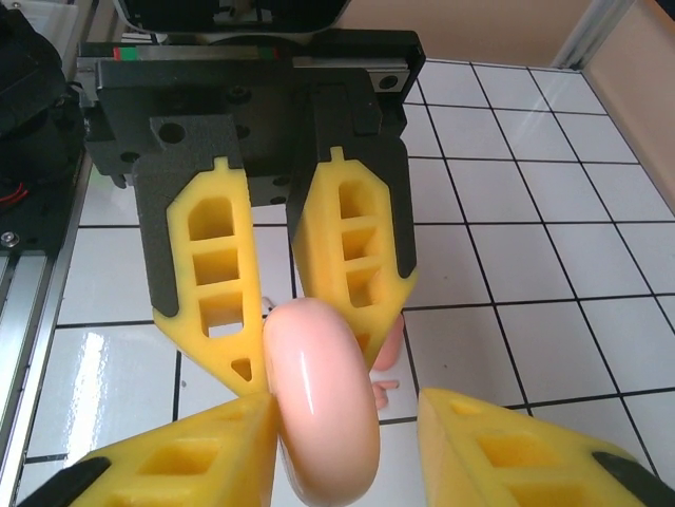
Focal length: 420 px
Find the difference in distance from the camera, pixel (139, 301) versus pixel (372, 311).
251 millimetres.
Using depth, how far is pixel (139, 301) from pixel (595, 369)?
432 millimetres.
how far pixel (20, 165) from pixel (190, 452)
409 millimetres.
Which is nearer in depth, pixel (595, 369) or pixel (190, 452)?
Pixel (190, 452).
